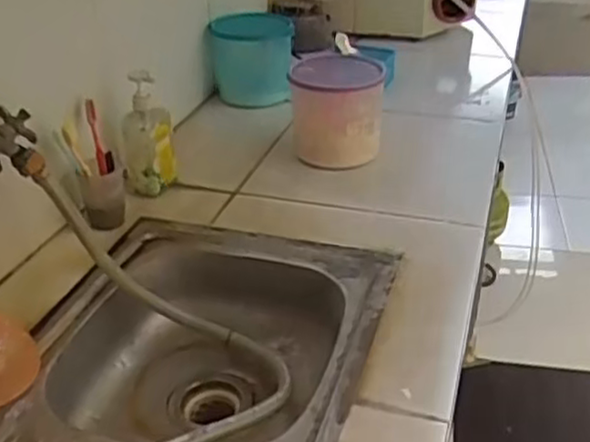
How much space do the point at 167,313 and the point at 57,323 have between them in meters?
0.142

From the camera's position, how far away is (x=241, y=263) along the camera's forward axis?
104.6 cm

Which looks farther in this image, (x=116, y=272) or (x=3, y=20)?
(x=3, y=20)

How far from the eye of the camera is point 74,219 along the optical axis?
897 millimetres

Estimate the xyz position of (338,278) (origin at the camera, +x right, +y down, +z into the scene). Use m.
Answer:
(0.060, 0.080, 0.993)

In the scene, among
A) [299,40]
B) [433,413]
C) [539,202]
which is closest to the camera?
[433,413]

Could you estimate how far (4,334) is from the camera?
0.805 metres

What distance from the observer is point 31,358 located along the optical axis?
82.7cm

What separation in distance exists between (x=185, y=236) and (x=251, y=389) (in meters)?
0.248

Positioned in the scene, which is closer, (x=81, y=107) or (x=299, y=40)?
(x=81, y=107)

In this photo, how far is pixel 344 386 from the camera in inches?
31.10

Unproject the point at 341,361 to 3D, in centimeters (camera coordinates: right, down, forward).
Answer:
(5.3, 16.0, 82.1)

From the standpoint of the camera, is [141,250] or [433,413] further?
[141,250]

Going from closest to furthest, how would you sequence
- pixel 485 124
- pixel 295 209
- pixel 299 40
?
pixel 295 209 → pixel 485 124 → pixel 299 40

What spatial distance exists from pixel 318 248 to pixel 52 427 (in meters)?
0.426

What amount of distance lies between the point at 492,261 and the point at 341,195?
1288mm

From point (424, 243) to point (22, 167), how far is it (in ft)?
1.756

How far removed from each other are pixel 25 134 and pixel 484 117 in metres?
0.898

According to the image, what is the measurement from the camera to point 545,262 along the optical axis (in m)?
2.307

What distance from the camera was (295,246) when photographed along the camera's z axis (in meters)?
1.040

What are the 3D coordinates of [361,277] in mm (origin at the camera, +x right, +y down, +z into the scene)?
(90, 77, 968)

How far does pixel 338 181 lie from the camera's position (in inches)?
48.71

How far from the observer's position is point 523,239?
8.254ft
